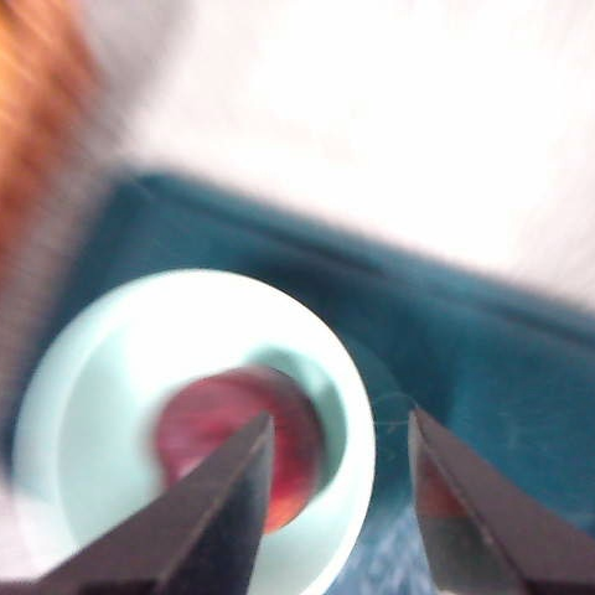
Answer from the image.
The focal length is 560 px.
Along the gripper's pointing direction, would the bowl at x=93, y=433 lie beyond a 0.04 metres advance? yes
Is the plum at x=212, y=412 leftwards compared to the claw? yes
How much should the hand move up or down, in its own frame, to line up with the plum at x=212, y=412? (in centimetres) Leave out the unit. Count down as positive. 3.3
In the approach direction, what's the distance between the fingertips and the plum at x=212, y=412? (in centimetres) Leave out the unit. 5.9
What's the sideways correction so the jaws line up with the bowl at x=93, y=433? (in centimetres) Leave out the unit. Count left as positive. 9.6
